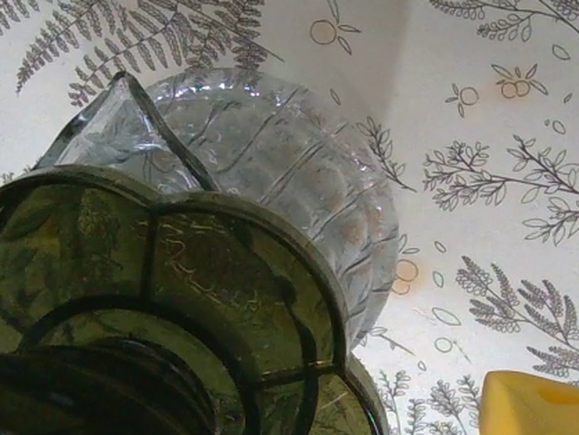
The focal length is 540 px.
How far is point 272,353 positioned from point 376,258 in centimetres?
9.5

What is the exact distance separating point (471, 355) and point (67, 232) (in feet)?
0.51

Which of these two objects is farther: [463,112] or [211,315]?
[463,112]

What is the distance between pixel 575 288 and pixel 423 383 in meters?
0.07

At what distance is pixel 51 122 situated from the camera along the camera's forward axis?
0.20 metres

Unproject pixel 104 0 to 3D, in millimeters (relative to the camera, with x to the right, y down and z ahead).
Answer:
(-64, -75, 184)

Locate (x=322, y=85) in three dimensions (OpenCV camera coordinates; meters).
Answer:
(0.011, -0.045, 0.181)

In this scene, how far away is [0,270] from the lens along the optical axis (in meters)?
0.10

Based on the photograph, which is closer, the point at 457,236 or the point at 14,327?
the point at 14,327

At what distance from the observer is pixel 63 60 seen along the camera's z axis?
0.632 ft

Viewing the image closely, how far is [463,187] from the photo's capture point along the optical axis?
7.20 inches

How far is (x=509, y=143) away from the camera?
17.6 cm

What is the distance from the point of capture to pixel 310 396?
0.10m

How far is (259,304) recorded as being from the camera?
9.2 cm

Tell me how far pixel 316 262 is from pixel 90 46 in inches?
5.57

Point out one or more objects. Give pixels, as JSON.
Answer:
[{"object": "clear ribbed glass carafe", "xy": [272, 168]}]

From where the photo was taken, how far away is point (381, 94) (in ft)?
0.59

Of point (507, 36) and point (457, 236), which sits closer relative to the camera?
point (507, 36)
